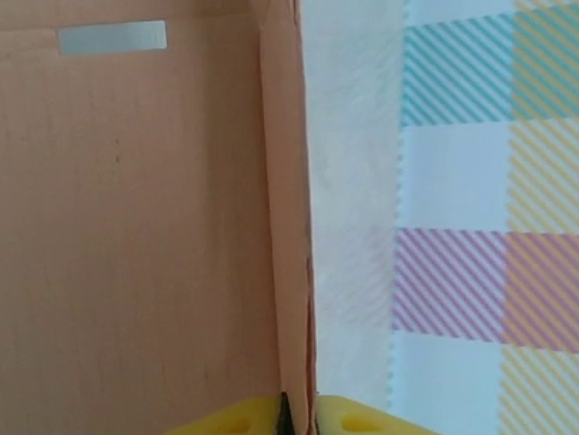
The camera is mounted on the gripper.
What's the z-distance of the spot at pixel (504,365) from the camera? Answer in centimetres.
43.5cm
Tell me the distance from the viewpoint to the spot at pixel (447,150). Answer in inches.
18.2in
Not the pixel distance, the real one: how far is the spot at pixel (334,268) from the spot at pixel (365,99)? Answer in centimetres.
12.3cm
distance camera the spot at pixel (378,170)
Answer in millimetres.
414mm
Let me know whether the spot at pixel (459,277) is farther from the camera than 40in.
no
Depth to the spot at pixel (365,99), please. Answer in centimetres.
39.2cm
